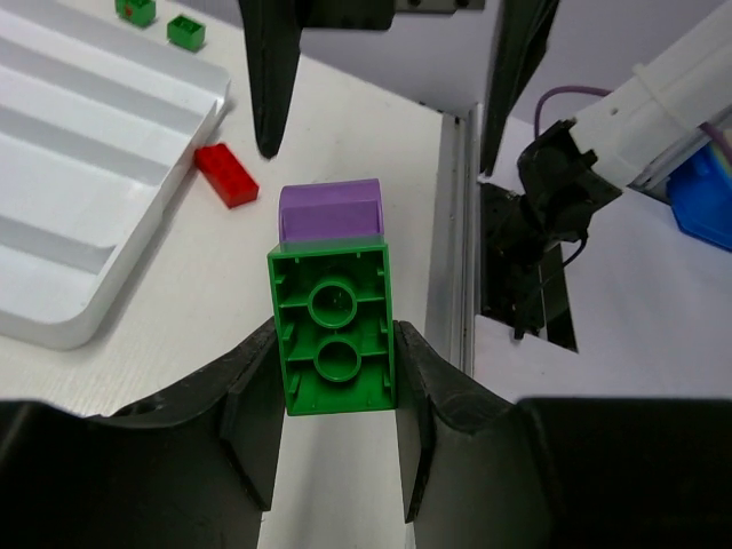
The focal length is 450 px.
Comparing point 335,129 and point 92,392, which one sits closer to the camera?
point 92,392

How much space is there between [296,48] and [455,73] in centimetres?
54.2

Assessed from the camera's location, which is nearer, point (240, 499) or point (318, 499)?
point (240, 499)

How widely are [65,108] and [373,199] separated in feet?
1.376

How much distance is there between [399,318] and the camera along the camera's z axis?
0.417 meters

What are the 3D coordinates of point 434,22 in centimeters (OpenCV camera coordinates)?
(10.4, -34.8, 60.4)

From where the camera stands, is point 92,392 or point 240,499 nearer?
point 240,499

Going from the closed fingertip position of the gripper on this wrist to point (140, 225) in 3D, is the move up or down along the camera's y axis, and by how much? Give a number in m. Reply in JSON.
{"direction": "up", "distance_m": 0.057}

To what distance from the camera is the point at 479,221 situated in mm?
529

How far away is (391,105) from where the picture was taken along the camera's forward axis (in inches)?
24.08

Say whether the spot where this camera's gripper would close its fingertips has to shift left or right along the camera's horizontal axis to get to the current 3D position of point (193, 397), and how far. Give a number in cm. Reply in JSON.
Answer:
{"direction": "left", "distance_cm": 2.5}

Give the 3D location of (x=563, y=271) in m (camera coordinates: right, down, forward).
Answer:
(0.247, -0.009, 0.537)

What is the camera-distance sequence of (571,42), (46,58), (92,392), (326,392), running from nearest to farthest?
(326,392) → (92,392) → (46,58) → (571,42)

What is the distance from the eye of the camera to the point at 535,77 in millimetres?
647

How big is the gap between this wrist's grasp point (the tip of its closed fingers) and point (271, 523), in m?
0.207

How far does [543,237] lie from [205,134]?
0.357 metres

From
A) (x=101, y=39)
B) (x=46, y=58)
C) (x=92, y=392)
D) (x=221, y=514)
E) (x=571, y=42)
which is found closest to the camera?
(x=221, y=514)

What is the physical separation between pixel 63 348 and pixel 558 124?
44.5 centimetres

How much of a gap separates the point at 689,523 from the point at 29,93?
53.7 cm

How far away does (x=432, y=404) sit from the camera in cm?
7.9

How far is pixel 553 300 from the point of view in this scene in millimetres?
504

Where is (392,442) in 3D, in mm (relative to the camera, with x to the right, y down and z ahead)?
(28, 127, 348)

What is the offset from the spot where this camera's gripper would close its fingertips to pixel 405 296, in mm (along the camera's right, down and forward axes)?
(52, 1, 285)

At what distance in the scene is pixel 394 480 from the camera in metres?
0.332

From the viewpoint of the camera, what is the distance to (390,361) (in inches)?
4.99

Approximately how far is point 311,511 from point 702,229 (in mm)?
711

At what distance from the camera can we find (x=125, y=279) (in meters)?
0.342
